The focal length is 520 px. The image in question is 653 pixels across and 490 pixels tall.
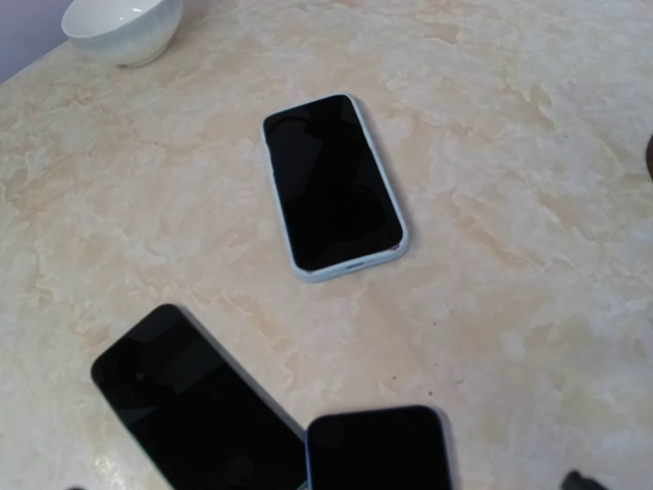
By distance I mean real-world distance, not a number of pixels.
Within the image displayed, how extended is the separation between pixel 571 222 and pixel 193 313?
248 millimetres

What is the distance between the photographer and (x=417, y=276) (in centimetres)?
31.2

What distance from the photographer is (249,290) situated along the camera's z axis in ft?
1.072

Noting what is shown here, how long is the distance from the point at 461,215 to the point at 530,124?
0.324ft

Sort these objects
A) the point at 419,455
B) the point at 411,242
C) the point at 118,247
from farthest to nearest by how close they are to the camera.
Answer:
the point at 118,247, the point at 411,242, the point at 419,455

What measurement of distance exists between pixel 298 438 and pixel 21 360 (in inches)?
8.16

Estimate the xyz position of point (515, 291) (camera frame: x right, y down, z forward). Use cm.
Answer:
(11.4, 2.7, 29.5)

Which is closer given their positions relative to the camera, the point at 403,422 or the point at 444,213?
the point at 403,422

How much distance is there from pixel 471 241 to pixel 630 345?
0.369 ft

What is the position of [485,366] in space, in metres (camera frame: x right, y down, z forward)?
(0.090, 0.067, 0.274)

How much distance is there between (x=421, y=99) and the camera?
39.1cm

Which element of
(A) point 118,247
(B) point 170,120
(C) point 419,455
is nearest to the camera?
(C) point 419,455

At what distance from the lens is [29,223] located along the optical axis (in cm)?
39.8

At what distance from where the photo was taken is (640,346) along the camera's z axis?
0.862 ft

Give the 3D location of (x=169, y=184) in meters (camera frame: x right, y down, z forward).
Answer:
(-0.116, -0.047, 0.389)

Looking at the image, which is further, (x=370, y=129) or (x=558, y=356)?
(x=370, y=129)

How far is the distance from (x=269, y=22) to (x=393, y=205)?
0.869ft

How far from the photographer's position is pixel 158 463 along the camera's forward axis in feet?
0.873

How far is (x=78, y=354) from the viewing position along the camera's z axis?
32.3cm

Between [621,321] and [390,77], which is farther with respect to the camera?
[390,77]

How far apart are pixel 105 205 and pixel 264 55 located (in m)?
0.195

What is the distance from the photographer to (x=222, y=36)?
1.595 feet

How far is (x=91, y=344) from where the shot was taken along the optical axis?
325mm
